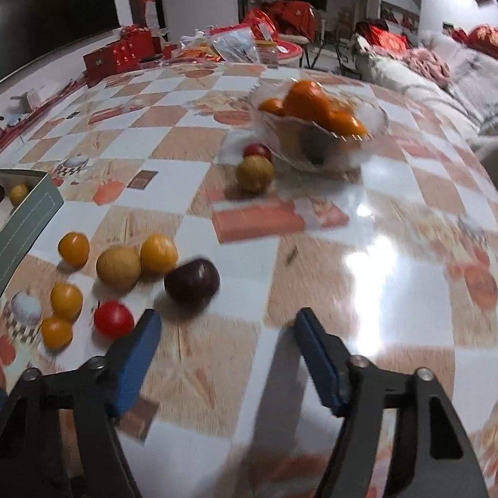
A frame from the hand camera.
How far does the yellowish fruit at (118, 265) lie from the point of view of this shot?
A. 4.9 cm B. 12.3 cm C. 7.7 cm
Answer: B.
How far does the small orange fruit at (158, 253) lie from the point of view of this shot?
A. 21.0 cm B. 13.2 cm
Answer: B.
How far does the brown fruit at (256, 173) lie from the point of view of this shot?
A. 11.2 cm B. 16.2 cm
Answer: B.
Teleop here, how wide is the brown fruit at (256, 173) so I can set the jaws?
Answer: 2.5 cm
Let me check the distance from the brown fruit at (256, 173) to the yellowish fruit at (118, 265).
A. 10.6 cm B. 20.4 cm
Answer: A.
